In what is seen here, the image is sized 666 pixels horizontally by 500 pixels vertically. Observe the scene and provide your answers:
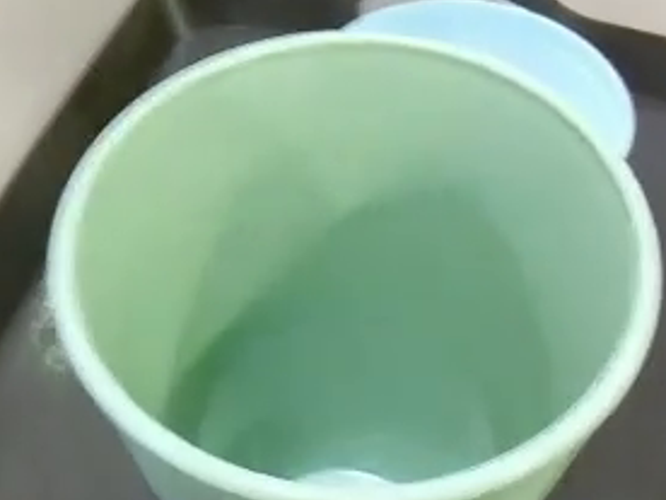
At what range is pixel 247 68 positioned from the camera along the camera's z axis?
134 mm

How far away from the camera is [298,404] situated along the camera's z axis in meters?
0.191

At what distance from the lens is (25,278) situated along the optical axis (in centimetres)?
31.5

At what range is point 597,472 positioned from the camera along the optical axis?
0.258 m

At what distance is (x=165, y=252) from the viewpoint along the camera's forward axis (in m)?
0.145

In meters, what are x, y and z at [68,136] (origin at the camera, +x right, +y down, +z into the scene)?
(-0.108, -0.048, 0.349)

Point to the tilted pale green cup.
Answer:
(360,276)

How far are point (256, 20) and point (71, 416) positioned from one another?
217 millimetres

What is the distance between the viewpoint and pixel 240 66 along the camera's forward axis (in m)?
0.134

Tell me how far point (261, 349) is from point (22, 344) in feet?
0.508

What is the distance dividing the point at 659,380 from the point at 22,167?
24.9 centimetres

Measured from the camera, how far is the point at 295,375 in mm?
186

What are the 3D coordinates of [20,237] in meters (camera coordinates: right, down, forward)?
(-0.118, -0.006, 0.319)

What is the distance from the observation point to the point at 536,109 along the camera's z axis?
127mm
